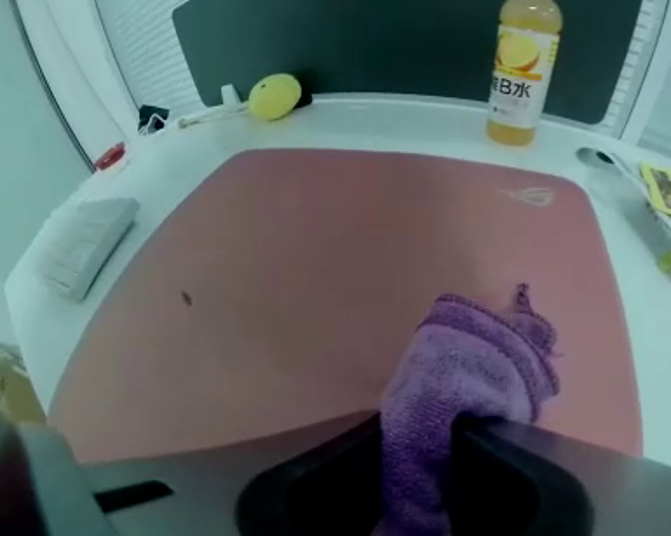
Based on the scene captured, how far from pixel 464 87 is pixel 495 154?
0.16 m

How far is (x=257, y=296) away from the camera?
19.4 centimetres

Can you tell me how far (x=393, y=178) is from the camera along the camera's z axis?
0.813ft

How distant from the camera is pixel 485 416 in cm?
7.3

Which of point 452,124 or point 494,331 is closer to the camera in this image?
point 494,331

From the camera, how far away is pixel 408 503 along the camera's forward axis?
77 millimetres

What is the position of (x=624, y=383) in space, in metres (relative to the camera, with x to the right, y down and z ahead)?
(0.160, 0.067, 0.082)

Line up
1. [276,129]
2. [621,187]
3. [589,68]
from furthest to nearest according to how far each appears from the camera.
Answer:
[276,129] → [589,68] → [621,187]

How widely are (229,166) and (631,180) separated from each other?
51.1 cm

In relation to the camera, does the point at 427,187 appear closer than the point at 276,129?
Yes

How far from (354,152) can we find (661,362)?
34.3 cm

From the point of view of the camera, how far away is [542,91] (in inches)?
7.89

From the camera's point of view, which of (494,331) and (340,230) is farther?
(340,230)

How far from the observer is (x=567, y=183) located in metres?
0.19

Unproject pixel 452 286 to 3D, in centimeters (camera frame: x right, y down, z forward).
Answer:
(7.4, 1.1, 15.8)

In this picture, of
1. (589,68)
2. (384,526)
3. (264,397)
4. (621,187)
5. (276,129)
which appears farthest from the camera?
(276,129)

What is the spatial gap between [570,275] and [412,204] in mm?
140

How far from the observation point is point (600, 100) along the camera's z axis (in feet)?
0.71

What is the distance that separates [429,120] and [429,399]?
364 mm

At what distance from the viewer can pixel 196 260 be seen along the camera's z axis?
0.787 feet

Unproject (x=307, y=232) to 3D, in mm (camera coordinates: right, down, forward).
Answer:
(-23, -29, 224)

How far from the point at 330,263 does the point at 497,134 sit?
0.26m

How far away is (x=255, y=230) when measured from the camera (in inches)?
9.58
